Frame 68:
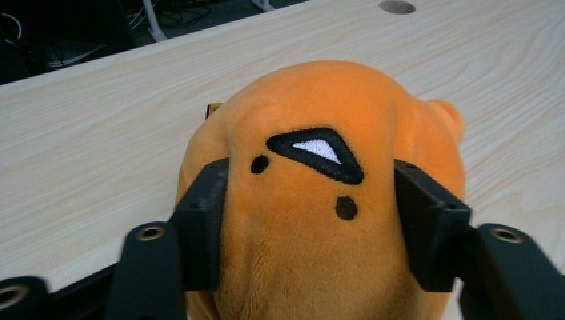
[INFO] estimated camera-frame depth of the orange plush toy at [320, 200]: 8.2 cm.
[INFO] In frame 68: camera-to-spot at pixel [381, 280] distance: 7.9 cm.
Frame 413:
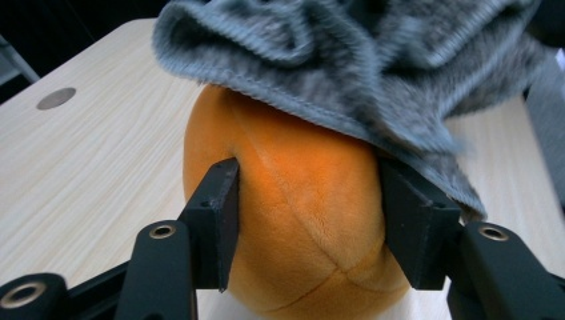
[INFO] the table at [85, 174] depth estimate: 26.6 cm.
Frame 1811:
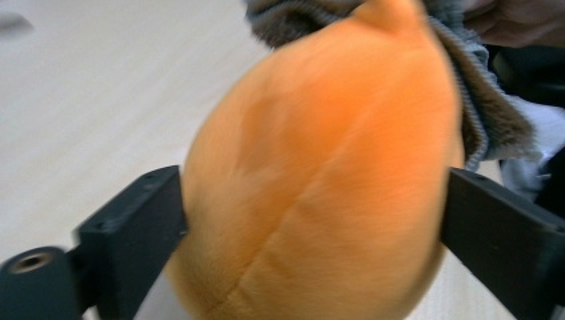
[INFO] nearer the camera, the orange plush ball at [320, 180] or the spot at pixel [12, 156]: The orange plush ball at [320, 180].
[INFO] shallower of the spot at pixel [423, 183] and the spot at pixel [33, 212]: The spot at pixel [423, 183].
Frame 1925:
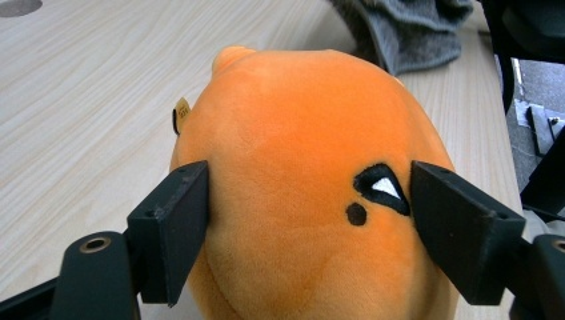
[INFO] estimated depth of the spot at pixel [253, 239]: 8.3 cm.
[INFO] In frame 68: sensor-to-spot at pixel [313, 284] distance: 7.7 cm.
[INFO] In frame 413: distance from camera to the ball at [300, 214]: 7.9 cm.
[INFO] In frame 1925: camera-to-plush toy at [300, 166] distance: 8.5 cm.
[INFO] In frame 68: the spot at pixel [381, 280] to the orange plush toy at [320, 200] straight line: 2.7 cm.
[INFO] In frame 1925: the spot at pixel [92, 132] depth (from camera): 21.6 cm.
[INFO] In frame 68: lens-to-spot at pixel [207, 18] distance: 188.0 cm.
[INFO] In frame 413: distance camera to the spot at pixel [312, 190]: 8.0 cm.
